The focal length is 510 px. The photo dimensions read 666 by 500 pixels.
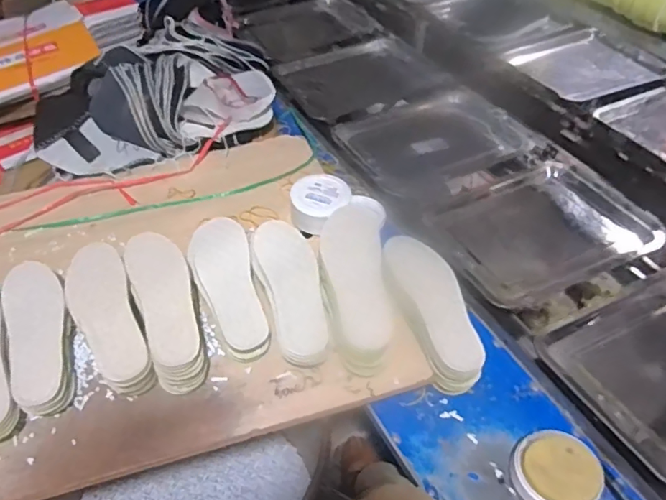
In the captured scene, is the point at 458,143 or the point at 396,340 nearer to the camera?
the point at 396,340

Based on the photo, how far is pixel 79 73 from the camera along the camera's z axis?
1049 mm

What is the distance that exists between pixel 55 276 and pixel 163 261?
0.555 ft

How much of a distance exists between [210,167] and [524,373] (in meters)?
0.667

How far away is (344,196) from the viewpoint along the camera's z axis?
90.3 centimetres

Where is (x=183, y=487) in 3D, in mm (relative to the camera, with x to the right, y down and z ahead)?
(-314, 499, 984)

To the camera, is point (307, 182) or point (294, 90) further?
point (294, 90)

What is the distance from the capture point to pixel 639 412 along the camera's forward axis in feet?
4.276

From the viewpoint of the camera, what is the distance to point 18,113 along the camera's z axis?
45.19 inches

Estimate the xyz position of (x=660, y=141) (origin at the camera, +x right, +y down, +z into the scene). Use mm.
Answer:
(687, -215, 1225)

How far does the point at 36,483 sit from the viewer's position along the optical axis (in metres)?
0.579

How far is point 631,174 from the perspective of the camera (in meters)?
1.167

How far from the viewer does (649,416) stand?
50.47 inches

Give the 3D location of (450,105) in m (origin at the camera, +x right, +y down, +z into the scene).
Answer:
(0.234, -0.288, 1.153)

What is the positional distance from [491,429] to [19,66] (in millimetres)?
1216

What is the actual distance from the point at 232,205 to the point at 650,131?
36.73 inches

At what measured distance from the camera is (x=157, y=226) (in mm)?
897

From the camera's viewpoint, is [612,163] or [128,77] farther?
[612,163]

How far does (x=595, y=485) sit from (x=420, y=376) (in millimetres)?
245

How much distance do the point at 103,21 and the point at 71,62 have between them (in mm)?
122

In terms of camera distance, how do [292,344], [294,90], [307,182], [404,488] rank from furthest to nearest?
[294,90], [307,182], [292,344], [404,488]

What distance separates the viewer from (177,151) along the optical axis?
3.341ft

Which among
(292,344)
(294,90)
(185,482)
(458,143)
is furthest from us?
(294,90)
